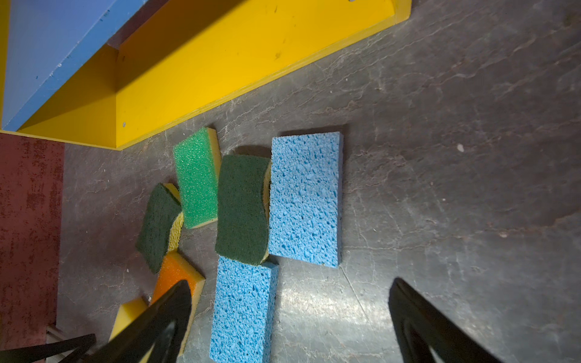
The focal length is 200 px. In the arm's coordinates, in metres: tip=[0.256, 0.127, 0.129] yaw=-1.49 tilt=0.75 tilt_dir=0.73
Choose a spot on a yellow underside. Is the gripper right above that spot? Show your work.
Yellow underside: pixel (197, 179)
Spot straight below the gripper: (344, 245)
Offset right in the image ≈ -0.186 m
Offset up in the image ≈ 0.065 m
Image right, in the arm's axes = (cos(yaw), sin(yaw)) = (cos(-1.49), sin(-1.49)) = (0.081, -0.997)
Image up, in the arm's axes = (-sin(yaw), cos(yaw)) = (0.997, 0.081)
Move = offset right × image right + offset up × image up = -0.186 × (0.081, -0.997) + 0.065 × (0.997, 0.081) = (0.050, 0.191) m
Target = tip + move = (0.256, 0.127) + (0.050, 0.191) = (0.306, 0.318) m
Distance to move = √(0.050² + 0.191²) = 0.197 m
Lined up (within 0.02 m)? 0.197 ≥ 0.02, so no
